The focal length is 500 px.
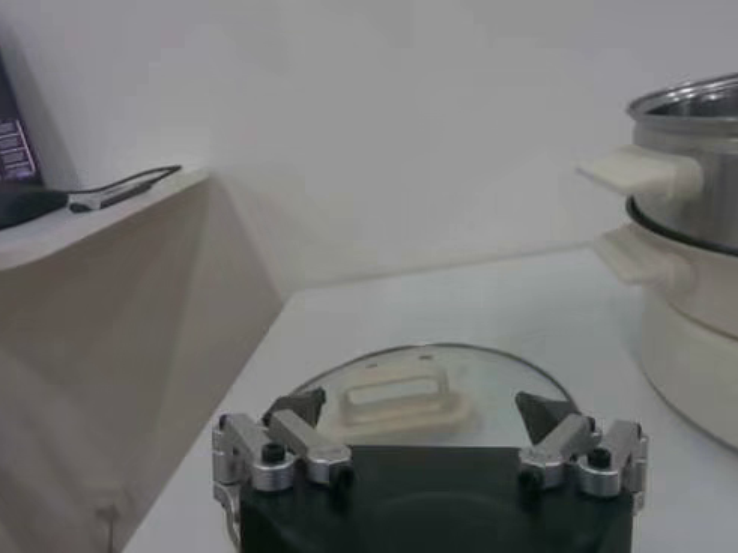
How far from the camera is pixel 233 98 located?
68.8 cm

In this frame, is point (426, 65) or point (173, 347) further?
point (173, 347)

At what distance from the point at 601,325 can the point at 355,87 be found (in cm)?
42.6

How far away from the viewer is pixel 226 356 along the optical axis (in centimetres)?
84.4

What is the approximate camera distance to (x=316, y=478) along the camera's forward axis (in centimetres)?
15.3

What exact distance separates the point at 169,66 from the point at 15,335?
561 millimetres

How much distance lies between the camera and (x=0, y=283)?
0.865 metres

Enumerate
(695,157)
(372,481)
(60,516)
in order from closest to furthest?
1. (372,481)
2. (695,157)
3. (60,516)

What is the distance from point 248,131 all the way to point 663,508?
639 mm

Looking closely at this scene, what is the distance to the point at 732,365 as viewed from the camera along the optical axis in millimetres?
275

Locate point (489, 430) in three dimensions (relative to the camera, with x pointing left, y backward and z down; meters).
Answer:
(-0.094, -0.377, 0.119)

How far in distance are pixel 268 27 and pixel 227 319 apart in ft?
1.426

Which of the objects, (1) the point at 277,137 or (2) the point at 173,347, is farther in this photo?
(2) the point at 173,347

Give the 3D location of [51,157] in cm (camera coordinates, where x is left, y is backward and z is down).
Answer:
(46.7, -76.3, -17.6)

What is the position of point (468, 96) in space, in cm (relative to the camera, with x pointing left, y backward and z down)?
(-12.9, -63.5, -23.1)

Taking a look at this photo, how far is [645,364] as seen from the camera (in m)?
0.370

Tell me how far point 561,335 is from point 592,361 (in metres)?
0.055

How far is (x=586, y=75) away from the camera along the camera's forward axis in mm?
601

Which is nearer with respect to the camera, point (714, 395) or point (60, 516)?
point (714, 395)

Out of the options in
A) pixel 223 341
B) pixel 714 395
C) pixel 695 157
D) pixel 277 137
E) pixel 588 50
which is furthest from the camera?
pixel 223 341

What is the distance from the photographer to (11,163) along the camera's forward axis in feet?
2.394

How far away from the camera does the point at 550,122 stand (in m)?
0.628

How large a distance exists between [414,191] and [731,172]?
468 millimetres
